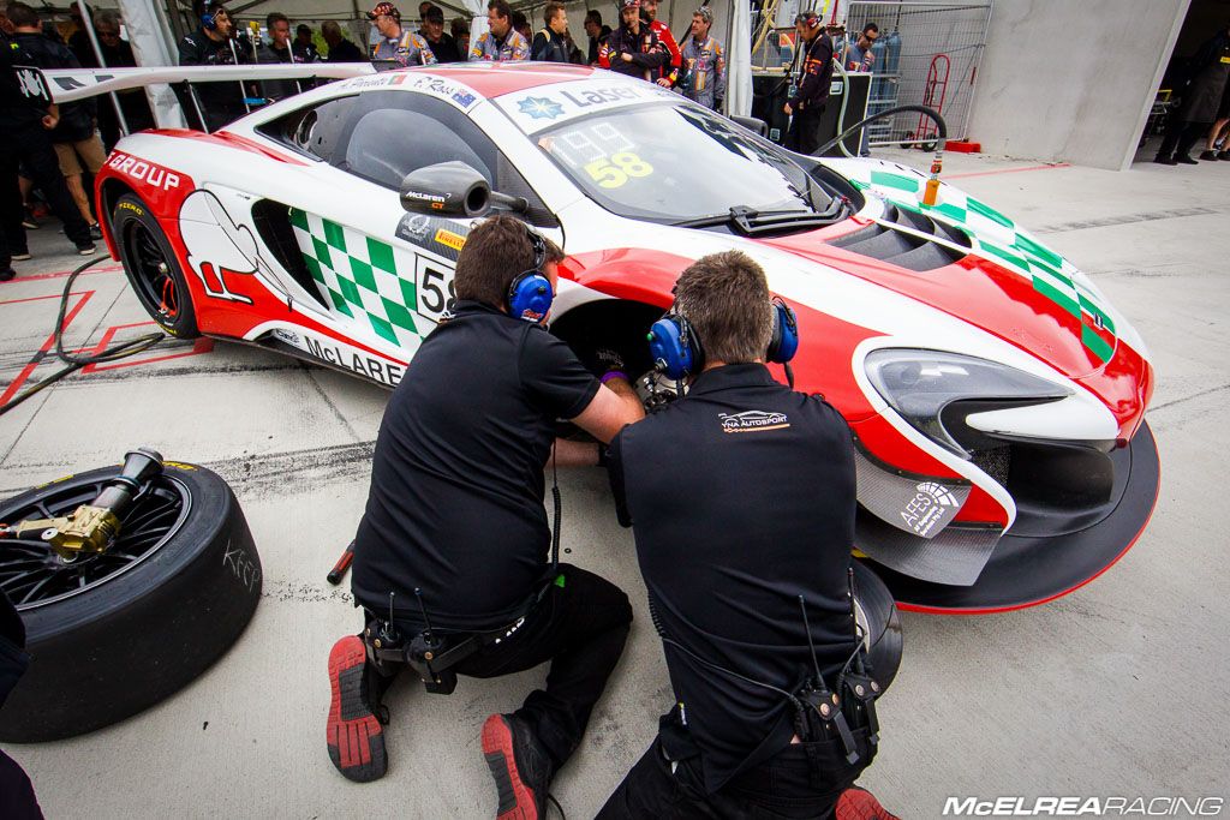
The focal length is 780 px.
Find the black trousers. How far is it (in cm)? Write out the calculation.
Pixel: (571, 653)
Edges: (533, 729), (596, 576)
Span in pixels = √((596 - 533)² + (729 - 576)²) = 165 px
True span ≈ 39.3 cm
Distance = focal length · true span / span in pixels = 780 · 39.3 / 165 = 185.8 cm
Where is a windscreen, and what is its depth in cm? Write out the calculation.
Pixel: (676, 165)
Edges: (539, 143), (829, 197)
Span in pixels = √((829 - 539)² + (197 - 143)²) = 295 px
True span ≈ 97.8 cm
Distance = focal length · true span / span in pixels = 780 · 97.8 / 295 = 258.6 cm
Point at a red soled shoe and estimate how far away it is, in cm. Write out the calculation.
Pixel: (353, 716)
Edges: (344, 638), (362, 782)
Span in pixels = √((362 - 344)² + (782 - 638)²) = 145 px
True span ≈ 33.3 cm
Distance = focal length · true span / span in pixels = 780 · 33.3 / 145 = 179.1 cm
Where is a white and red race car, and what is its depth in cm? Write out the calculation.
Pixel: (644, 204)
Edges: (126, 138), (1153, 441)
Span in pixels = √((1153 - 126)² + (441 - 138)²) = 1071 px
True span ≈ 330.8 cm
Distance = focal length · true span / span in pixels = 780 · 330.8 / 1071 = 240.9 cm
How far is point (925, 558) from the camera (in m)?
1.806
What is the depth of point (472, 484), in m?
1.695
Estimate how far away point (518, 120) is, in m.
2.552
